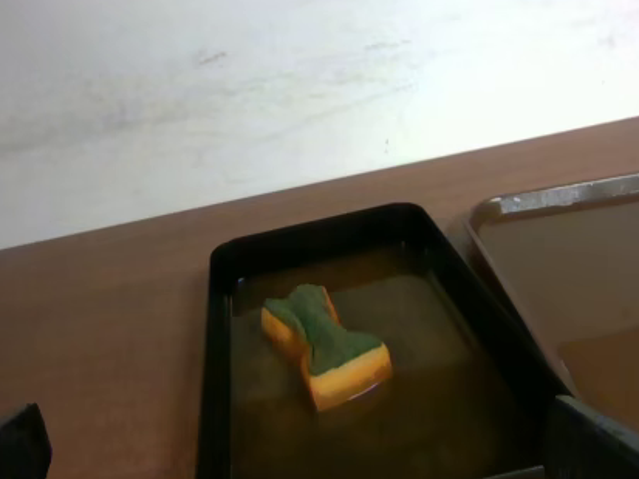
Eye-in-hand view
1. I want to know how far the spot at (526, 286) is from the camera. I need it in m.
0.383 metres
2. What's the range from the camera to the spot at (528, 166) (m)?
0.561 metres
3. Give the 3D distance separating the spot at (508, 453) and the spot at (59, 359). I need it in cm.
34.2 centimetres
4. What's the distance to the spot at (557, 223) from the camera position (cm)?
45.1 centimetres
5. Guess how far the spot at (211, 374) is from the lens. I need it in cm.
32.1 centimetres
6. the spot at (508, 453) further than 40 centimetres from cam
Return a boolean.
false
